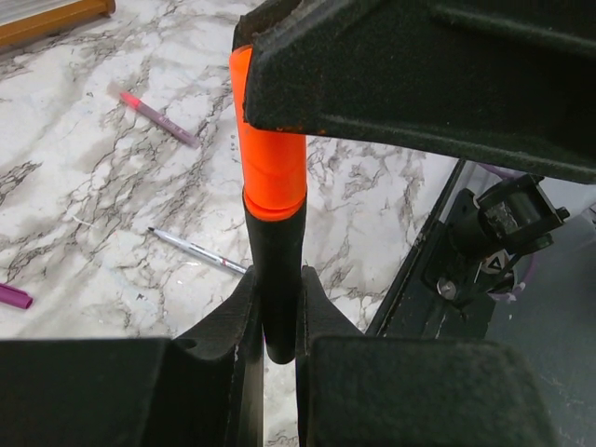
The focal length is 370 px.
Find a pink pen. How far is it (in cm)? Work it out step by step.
Position in the image: (115, 90)
Endpoints: (108, 86), (197, 145)
Size in pixels = sqrt((197 - 108)**2 + (145 - 86)**2) = 107 px
Physical size ~ 12.6 cm
Depth = focal length * physical size / size in pixels = 370 * 12.6 / 107 = 43.6 cm
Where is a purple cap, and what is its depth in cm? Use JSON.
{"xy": [13, 297], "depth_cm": 30.2}
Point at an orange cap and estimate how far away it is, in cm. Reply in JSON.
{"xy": [274, 155], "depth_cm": 7.9}
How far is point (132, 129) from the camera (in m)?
0.41
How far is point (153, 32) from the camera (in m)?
0.49
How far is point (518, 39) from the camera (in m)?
0.07
